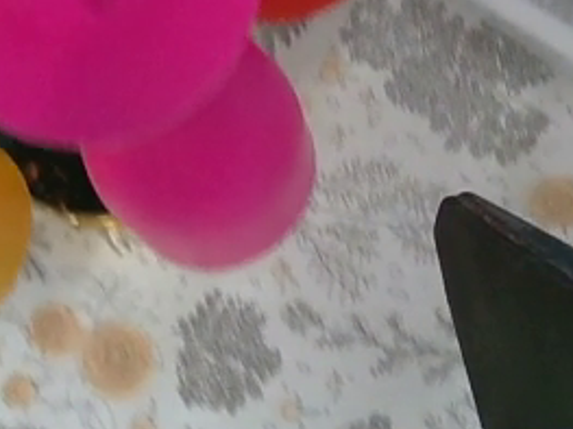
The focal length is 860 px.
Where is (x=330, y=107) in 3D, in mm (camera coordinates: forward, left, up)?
(493, -24, 62)

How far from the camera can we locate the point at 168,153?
10.13 inches

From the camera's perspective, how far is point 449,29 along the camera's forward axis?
1.632ft

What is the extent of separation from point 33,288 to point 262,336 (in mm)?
133

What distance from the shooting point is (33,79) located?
180mm

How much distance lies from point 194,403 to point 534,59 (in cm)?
26.7

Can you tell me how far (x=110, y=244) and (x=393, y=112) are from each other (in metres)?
0.178

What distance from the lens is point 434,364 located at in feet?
1.508

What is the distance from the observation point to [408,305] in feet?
1.532

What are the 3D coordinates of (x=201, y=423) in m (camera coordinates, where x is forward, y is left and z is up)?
(0.462, 0.046, -0.108)

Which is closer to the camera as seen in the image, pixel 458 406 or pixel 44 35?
pixel 44 35

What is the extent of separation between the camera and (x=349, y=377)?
461 mm

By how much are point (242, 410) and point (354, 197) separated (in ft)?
0.422

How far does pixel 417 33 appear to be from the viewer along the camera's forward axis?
19.62 inches

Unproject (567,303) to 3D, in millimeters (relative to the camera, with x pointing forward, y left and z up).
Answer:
(104, -32, -10)

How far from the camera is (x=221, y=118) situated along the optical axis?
26.1 cm

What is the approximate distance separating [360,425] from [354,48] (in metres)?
0.208

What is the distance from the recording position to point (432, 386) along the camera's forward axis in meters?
0.458

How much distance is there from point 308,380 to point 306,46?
0.189 meters
